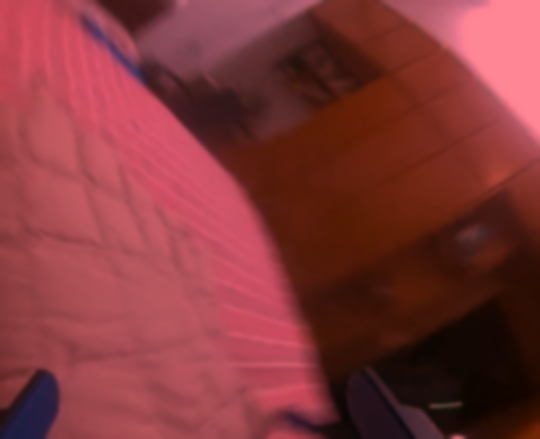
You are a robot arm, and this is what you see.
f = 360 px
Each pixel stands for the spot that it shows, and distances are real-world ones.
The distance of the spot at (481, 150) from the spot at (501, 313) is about 3 feet.
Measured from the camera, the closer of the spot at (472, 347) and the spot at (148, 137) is the spot at (148, 137).
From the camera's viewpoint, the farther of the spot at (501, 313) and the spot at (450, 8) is the spot at (450, 8).
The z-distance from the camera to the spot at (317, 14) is 8 feet.
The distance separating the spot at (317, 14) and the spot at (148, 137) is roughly 8 feet.
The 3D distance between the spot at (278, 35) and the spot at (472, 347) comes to 9 feet.
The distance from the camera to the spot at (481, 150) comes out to 5 feet.
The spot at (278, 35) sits 9 feet from the camera.
